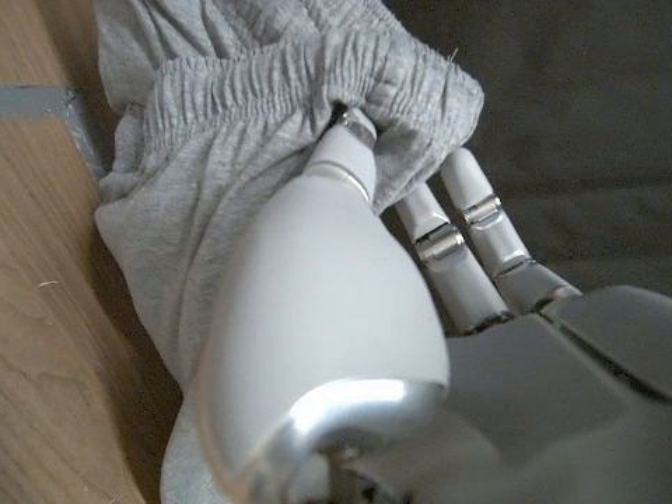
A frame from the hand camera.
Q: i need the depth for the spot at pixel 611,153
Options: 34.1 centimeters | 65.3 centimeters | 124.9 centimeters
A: 34.1 centimeters
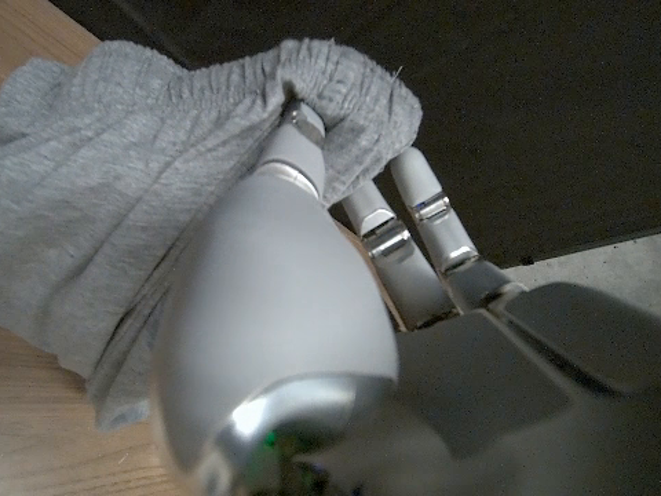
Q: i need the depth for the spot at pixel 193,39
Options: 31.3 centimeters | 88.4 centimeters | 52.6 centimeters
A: 31.3 centimeters
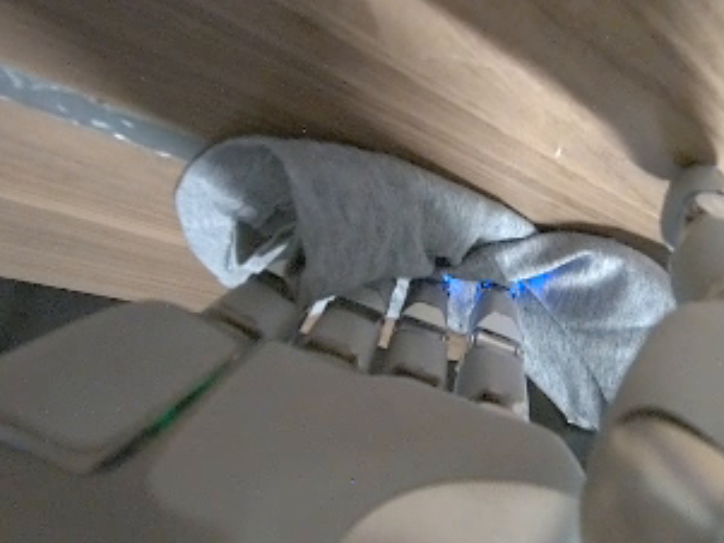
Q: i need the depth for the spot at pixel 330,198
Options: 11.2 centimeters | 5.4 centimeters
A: 11.2 centimeters
